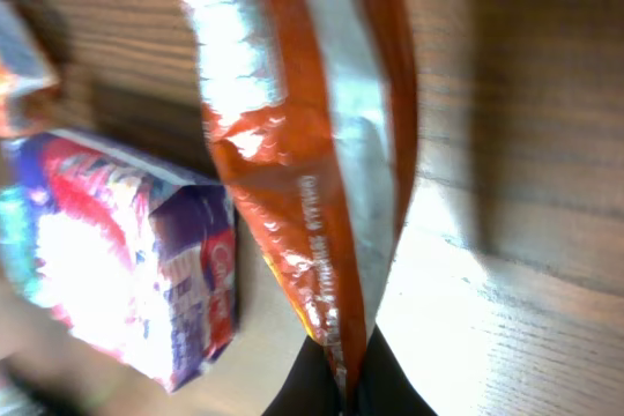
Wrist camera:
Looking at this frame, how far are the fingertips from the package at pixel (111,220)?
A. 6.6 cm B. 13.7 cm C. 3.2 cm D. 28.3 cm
B. 13.7 cm
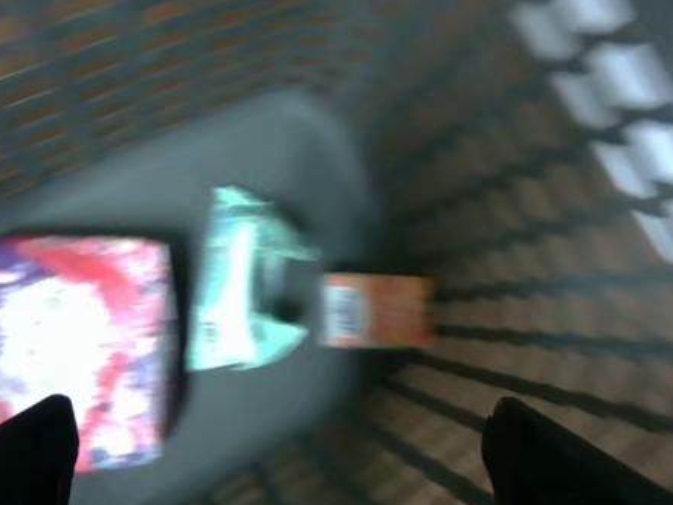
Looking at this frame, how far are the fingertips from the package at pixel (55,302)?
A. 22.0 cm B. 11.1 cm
A. 22.0 cm
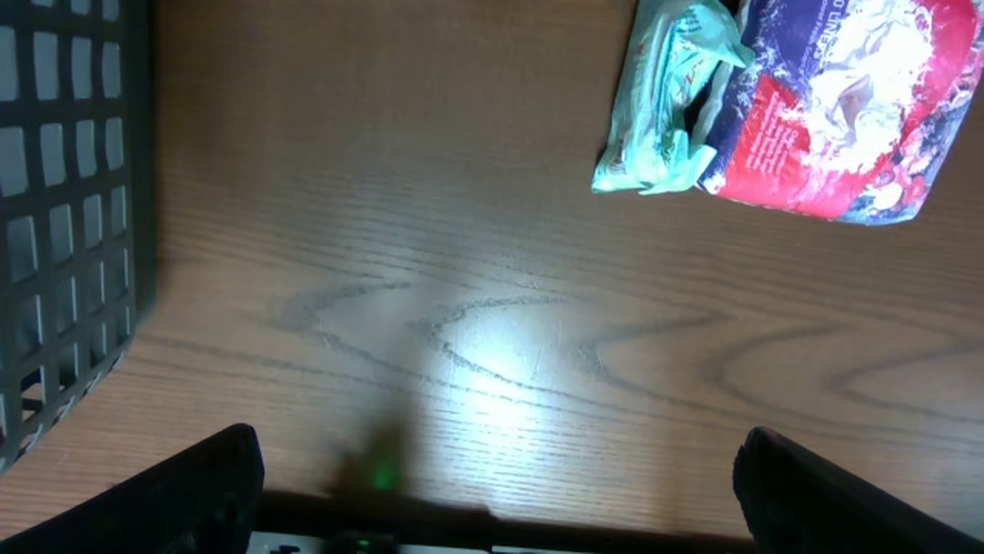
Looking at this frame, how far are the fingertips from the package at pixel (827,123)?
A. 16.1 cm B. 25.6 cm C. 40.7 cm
B. 25.6 cm
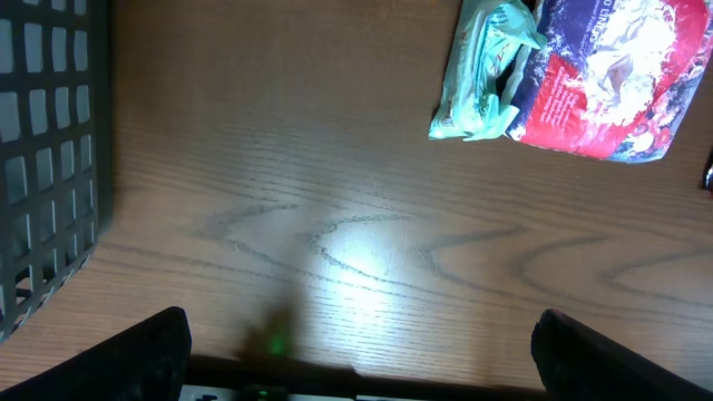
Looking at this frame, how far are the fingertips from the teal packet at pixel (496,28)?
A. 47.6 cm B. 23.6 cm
B. 23.6 cm
